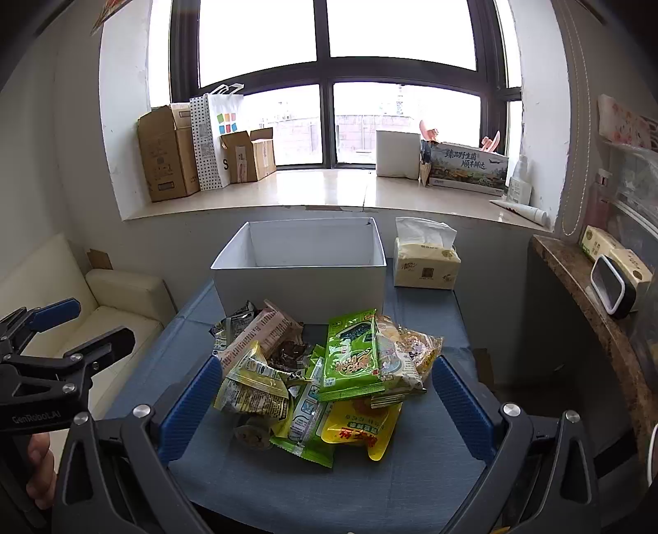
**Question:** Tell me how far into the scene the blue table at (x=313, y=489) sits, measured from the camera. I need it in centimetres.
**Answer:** 21.8

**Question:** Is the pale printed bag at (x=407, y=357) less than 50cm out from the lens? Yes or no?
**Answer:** Yes.

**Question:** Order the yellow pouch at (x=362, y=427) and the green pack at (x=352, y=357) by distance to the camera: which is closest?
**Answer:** yellow pouch

